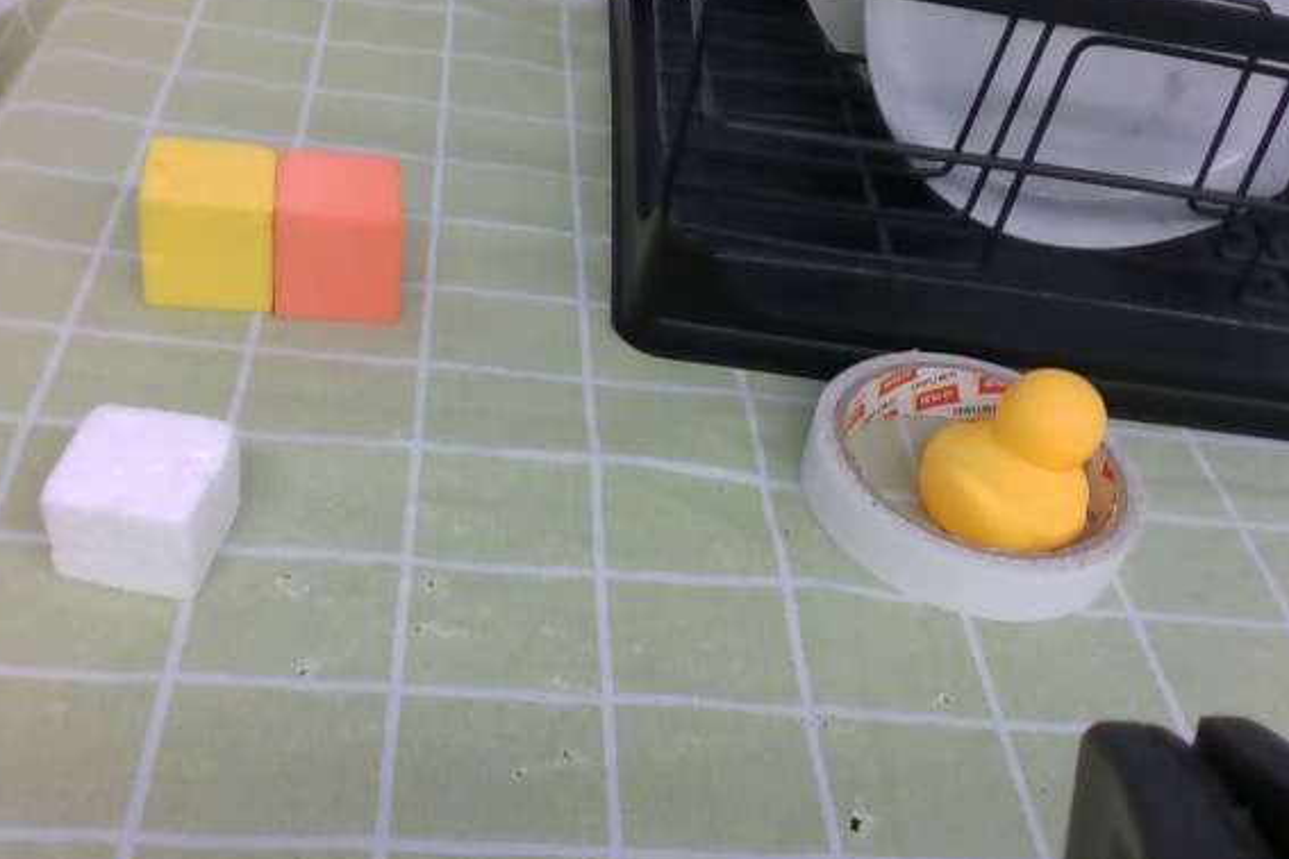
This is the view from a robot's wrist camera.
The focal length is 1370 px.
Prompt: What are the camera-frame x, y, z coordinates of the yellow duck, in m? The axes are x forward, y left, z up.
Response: (0.390, -0.100, -0.001)

